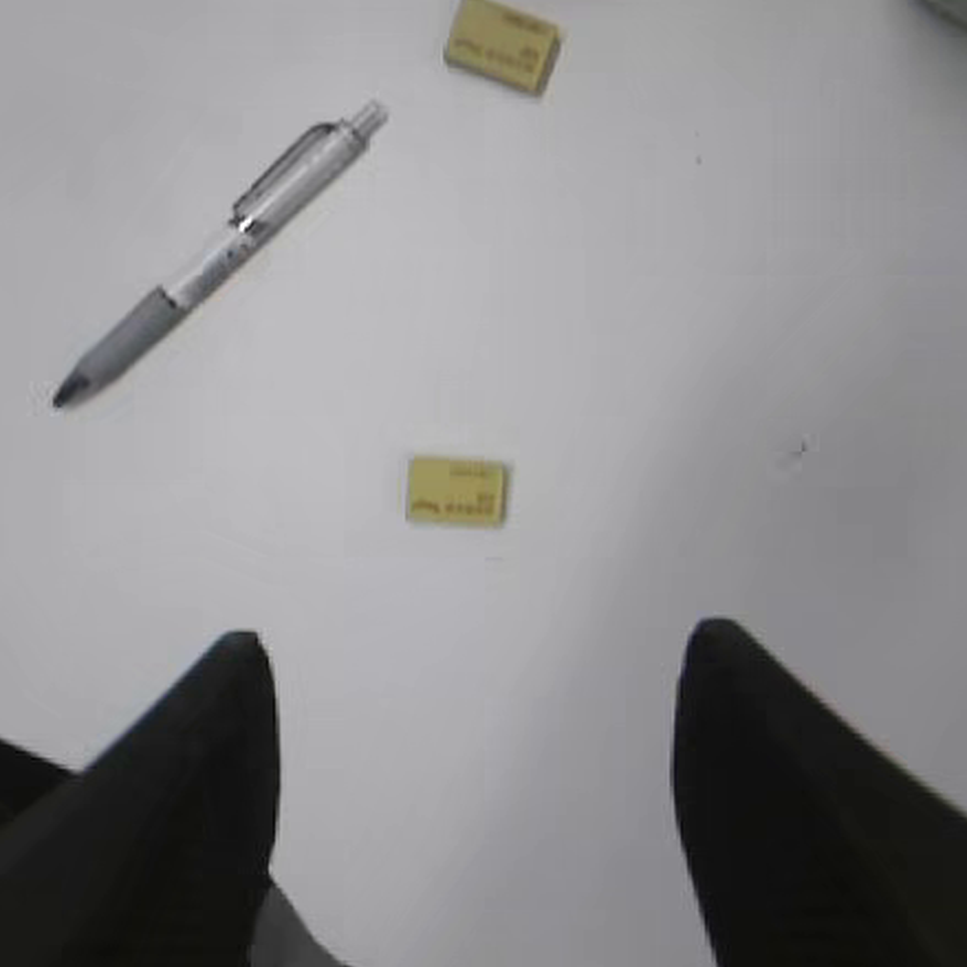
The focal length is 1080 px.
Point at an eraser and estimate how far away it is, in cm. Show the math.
Position in the image: (496, 42)
Opposite edges: (454, 26), (554, 62)
Span in pixels = sqrt((554 - 454)**2 + (62 - 26)**2) = 106 px
Real span ~ 3.3 cm
Distance = focal length * real span / span in pixels = 1080 * 3.3 / 106 = 33.6 cm
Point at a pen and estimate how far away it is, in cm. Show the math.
Position in the image: (324, 148)
Opposite edges: (54, 404), (376, 103)
Span in pixels = sqrt((376 - 54)**2 + (404 - 103)**2) = 441 px
Real span ~ 14.4 cm
Distance = focal length * real span / span in pixels = 1080 * 14.4 / 441 = 35.3 cm
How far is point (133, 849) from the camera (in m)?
0.077
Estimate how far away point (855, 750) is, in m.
0.091
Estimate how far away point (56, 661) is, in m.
0.374
